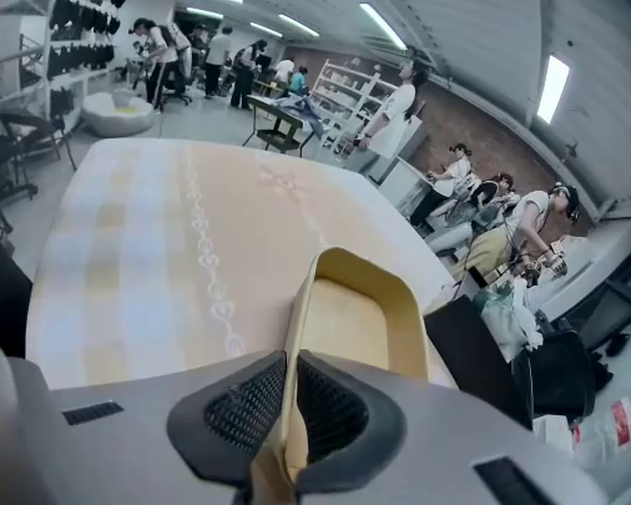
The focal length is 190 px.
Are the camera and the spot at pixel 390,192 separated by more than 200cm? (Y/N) Y.
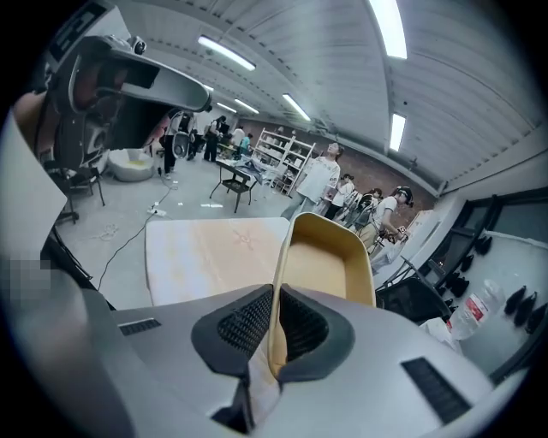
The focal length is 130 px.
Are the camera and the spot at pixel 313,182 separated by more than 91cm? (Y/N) Y.
